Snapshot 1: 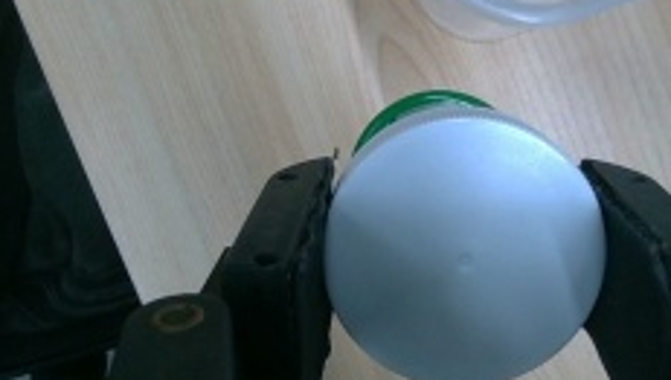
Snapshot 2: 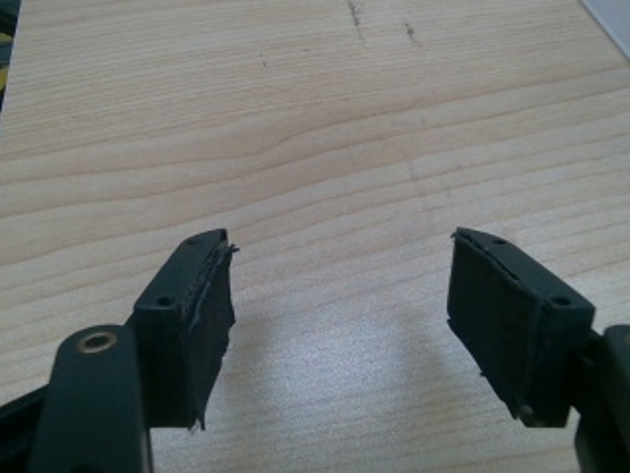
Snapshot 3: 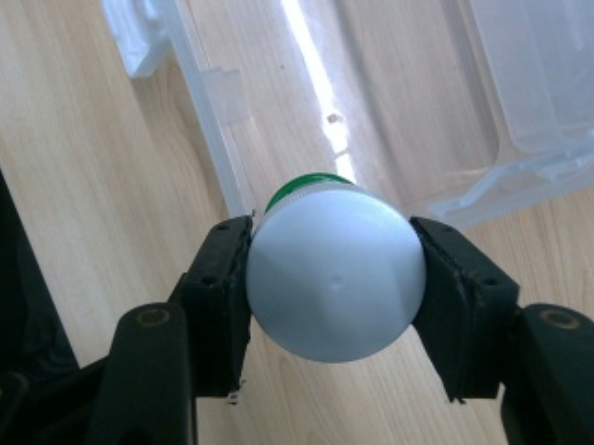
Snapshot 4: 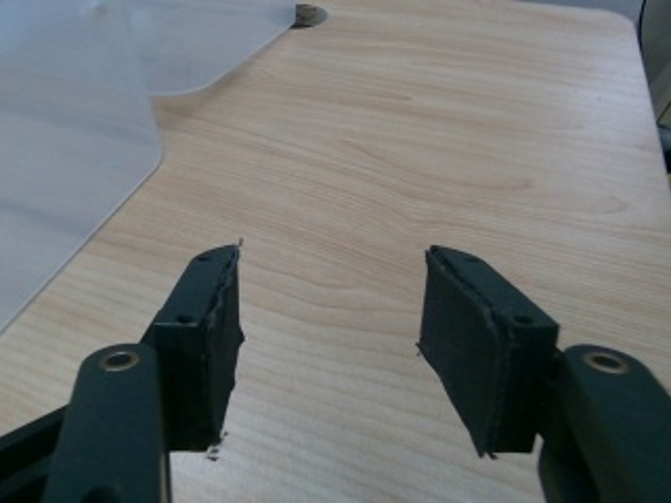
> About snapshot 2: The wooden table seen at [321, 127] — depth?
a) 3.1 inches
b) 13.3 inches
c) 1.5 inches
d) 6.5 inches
d
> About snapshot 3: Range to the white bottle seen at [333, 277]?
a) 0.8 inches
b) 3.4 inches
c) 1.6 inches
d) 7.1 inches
b
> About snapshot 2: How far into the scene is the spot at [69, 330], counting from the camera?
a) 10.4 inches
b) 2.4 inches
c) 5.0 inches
c
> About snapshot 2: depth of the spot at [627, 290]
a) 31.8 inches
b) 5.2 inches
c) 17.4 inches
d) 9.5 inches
b
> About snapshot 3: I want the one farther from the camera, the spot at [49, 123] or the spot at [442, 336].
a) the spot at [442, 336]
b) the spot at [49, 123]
b
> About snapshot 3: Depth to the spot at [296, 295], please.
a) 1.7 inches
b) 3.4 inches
b
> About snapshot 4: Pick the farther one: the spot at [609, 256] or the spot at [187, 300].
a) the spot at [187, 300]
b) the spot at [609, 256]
b
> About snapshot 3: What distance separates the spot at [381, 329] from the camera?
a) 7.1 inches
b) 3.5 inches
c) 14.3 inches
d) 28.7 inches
b
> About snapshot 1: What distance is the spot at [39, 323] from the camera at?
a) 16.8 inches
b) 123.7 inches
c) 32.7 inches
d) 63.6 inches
a
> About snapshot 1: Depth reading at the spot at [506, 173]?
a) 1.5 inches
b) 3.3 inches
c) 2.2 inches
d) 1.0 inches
b
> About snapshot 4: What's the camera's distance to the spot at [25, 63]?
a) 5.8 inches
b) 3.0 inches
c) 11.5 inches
a
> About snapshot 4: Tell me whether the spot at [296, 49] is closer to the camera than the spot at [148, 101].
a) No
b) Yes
a
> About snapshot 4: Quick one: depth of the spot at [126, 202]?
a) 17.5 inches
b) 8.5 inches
b
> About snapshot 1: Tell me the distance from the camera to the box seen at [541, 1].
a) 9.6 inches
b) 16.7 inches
a
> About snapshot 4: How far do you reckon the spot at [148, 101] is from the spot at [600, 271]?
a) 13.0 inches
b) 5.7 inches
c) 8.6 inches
c
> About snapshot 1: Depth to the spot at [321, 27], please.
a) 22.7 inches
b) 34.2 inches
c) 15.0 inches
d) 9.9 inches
d
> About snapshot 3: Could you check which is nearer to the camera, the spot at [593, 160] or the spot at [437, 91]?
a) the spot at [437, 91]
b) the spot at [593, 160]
b
